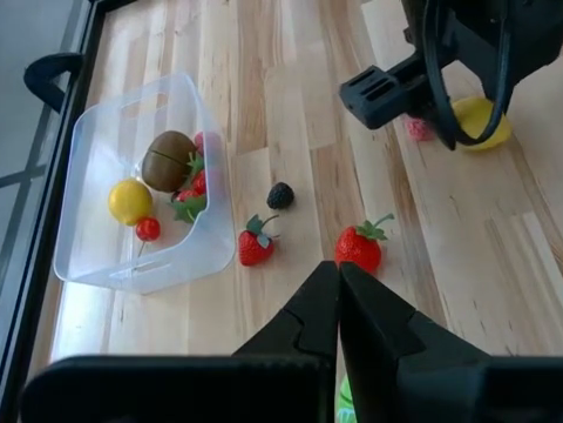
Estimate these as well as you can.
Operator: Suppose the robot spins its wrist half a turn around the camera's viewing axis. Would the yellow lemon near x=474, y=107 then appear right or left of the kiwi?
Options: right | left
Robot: left
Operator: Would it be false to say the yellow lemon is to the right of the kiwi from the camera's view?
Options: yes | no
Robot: no
